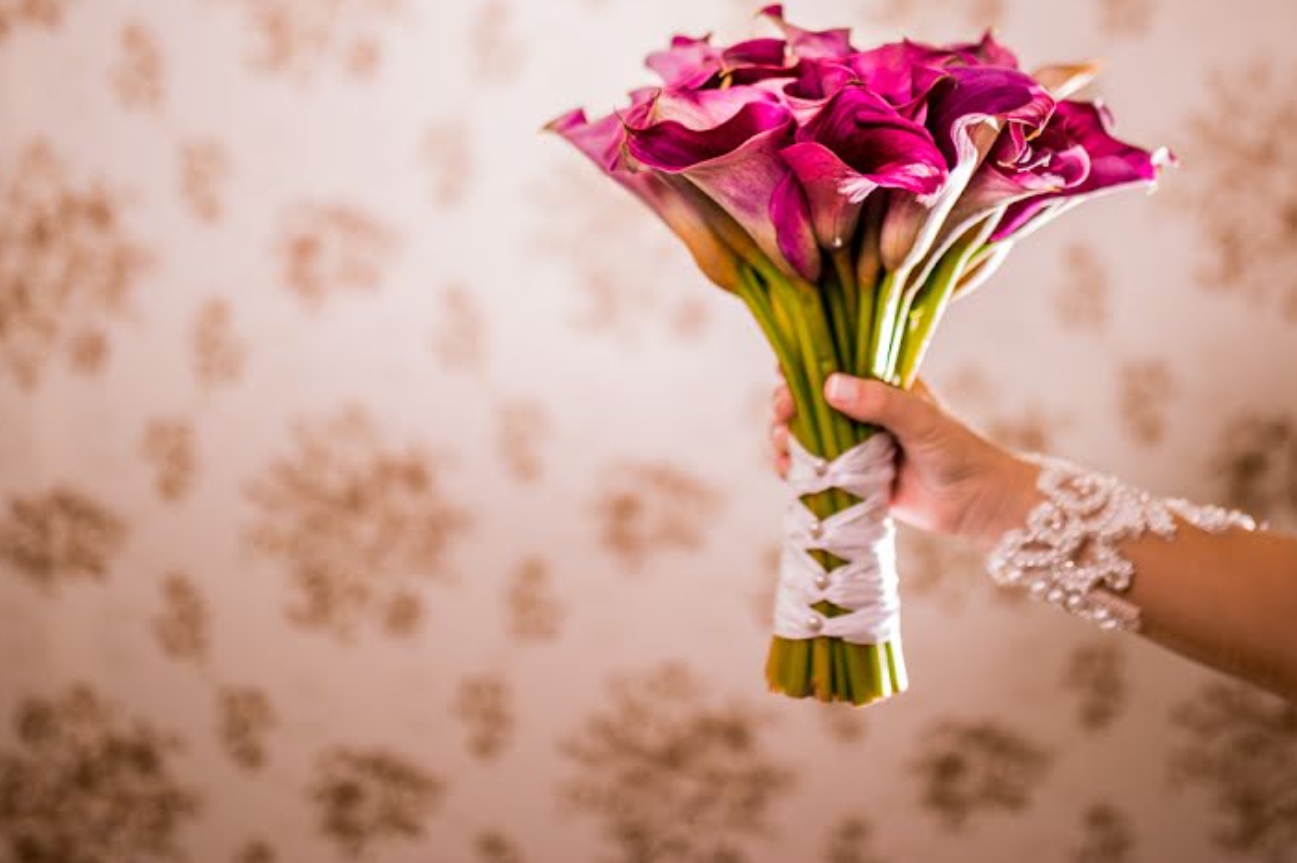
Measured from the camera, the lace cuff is 50.8 cm away.
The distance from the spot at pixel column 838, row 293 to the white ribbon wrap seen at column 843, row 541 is 9.8 cm.
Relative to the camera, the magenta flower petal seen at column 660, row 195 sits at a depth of 47.6 cm.
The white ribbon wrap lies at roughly 48.3 cm from the camera.
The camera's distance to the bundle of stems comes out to 48.4 cm.
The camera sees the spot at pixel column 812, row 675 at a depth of 49.2 cm.
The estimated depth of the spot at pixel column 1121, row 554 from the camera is 50.4 cm.
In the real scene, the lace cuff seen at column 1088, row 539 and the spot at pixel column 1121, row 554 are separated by 1.4 cm, point to point.
